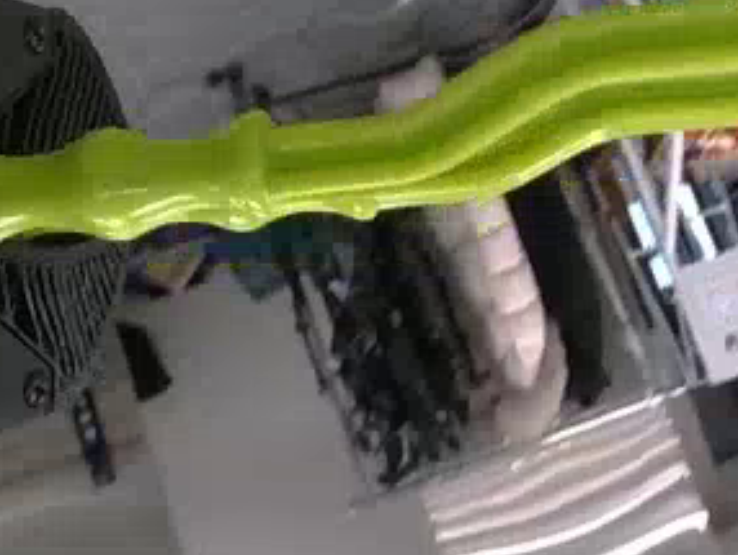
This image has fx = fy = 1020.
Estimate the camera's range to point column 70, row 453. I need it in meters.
3.869 m

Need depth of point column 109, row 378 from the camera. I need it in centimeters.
392.7 cm

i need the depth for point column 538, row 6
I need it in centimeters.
376.9 cm

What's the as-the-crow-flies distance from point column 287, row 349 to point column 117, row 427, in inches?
54.2 in

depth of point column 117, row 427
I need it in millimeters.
3895 mm

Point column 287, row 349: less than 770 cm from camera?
yes

